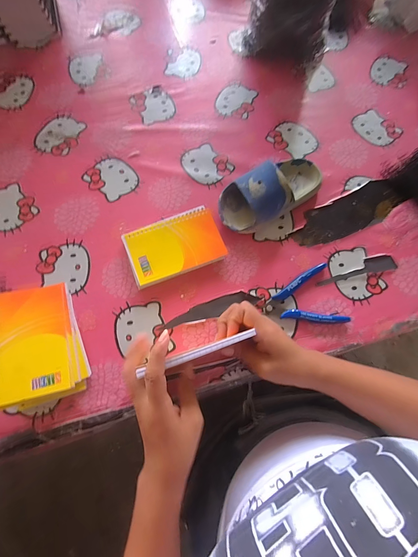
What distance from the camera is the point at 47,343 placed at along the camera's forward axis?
317 mm

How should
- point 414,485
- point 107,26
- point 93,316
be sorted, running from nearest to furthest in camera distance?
point 414,485 → point 93,316 → point 107,26

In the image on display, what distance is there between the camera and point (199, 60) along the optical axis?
1.681ft

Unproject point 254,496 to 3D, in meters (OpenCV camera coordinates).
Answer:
(0.046, 0.220, 0.263)

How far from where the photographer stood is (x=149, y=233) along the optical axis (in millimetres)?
378

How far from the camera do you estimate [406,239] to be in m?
0.404

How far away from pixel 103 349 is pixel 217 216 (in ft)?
0.819

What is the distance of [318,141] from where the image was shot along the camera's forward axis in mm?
462

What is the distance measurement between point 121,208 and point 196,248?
0.141 m

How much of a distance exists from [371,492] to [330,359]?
149 millimetres

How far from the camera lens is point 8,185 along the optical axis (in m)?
0.419

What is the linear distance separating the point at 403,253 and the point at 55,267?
1.703ft

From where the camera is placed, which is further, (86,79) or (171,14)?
(171,14)

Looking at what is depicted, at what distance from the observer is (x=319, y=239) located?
1.325ft

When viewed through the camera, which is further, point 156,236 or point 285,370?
point 156,236

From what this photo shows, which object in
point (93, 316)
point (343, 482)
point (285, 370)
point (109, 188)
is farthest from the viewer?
point (109, 188)

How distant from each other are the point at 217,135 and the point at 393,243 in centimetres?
33.8

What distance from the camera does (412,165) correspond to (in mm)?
419

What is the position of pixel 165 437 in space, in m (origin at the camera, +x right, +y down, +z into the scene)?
(-0.042, 0.154, 0.251)

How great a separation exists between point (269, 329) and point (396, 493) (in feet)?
0.506

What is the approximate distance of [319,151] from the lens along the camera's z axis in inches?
18.08

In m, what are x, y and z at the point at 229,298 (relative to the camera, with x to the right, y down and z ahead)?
(0.029, 0.029, 0.373)

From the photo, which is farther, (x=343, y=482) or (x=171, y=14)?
(x=171, y=14)
